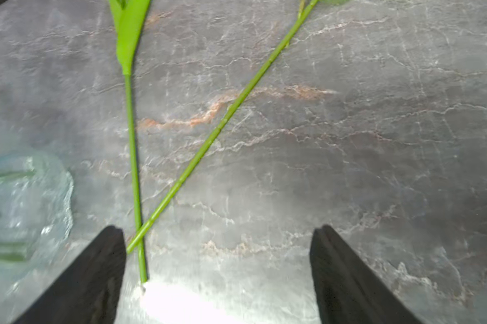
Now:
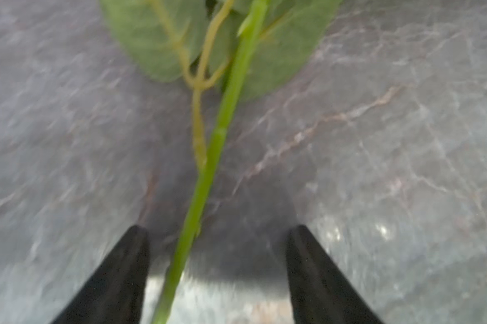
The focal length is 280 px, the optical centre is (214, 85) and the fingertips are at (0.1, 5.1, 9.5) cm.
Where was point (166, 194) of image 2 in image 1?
[279, 32]
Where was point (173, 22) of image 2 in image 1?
out of view
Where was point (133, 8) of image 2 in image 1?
out of view
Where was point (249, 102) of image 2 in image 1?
[323, 7]
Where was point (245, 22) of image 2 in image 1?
out of view
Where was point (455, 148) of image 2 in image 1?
[411, 48]
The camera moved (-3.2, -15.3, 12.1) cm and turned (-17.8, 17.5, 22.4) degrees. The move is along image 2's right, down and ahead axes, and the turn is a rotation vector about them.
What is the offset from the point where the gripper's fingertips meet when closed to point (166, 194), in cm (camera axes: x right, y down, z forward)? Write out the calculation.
Same point in image 1: (279, 32)
Lens distortion: small
Without the rotation = (279, 32) rotated by (17.8, -17.5, -22.4) degrees = (150, -71)
Shift in y = -71 - 194 = -265 px
Pixels from centre = -71 - 85 = -156 px
Depth = (focal length * move down - pixels from centre * move ahead) / shift = (280 * (-15.3) - (-156) * 12.1) / (-265) = (-4284 - (-1887.6)) / (-265) = -2396.4 / (-265) = 9.0 cm
Right of the camera: about -1.6 cm
Down from the camera: about 3.3 cm
Offset = (right, down, depth) - fingertips = (-1.6, 3.3, 9.0) - (0.1, 5.1, 9.5) = (-1.7, -1.8, -0.5) cm
Would closing now pinch that exact spot? no
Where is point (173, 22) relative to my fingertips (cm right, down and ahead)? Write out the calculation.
Same point in image 1: out of view, so can't triangulate
Depth by eye: about 9.1 cm
Right of the camera = (x - centre x) * depth / focal length = (173 - 214) * 9.1 / 280 = -1.3 cm
Down from the camera = (y - centre y) * depth / focal length = (22 - 85) * 9.1 / 280 = -2.0 cm
Offset = (right, down, depth) - fingertips = (-1.3, -2.0, 9.1) - (0.1, 5.1, 9.5) = (-1.4, -7.1, -0.4) cm
Would closing now pinch that exact spot? no
